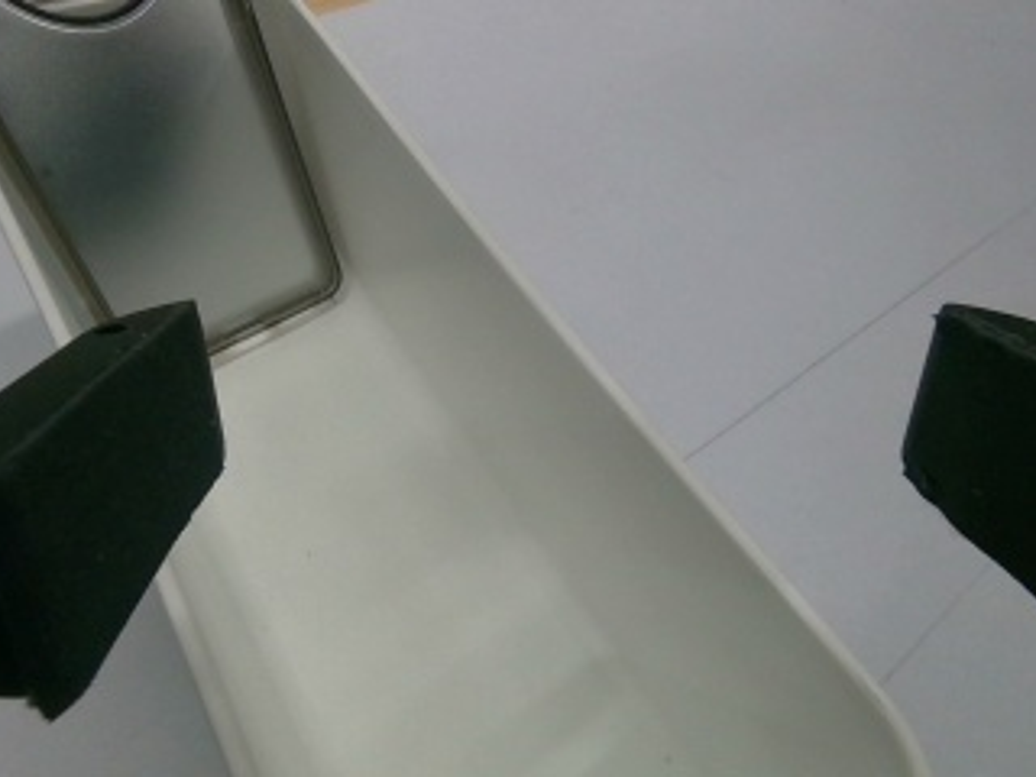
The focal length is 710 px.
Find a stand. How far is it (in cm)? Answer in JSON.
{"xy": [153, 147], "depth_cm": 21.4}
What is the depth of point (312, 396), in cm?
24.4
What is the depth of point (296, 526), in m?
0.220
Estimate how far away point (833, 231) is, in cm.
32.7
